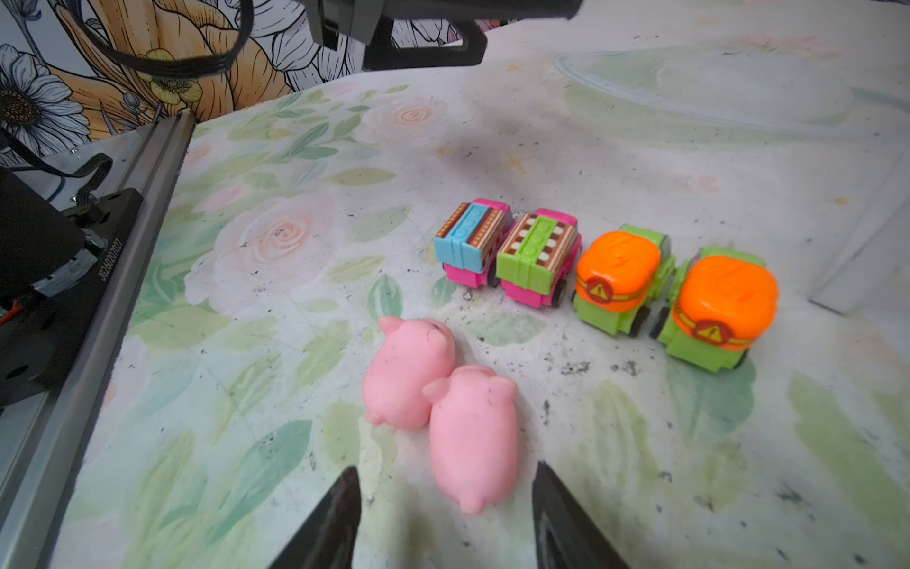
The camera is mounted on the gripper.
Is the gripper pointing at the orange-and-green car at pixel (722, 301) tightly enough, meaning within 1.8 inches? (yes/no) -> no
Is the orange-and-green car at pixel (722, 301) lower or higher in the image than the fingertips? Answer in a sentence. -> In the image, the orange-and-green car at pixel (722, 301) appears higher than the fingertips.
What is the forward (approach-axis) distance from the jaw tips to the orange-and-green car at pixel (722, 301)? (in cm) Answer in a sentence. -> Depth-wise, along the approach, the orange-and-green car at pixel (722, 301) lies in front of the fingers by 3.1 centimetres.
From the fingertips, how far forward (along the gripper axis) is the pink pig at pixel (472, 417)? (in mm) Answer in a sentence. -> The forward offset of the pink pig at pixel (472, 417) from the gripper's fingertips along the gripper's axis is 16 millimetres.
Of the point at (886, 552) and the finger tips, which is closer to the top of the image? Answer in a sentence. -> The finger tips are closer to the top edge than the point at (886, 552).
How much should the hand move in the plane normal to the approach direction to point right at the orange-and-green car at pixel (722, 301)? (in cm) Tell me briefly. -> Move 9.2 centimetres to the right and 4.0 centimetres up.
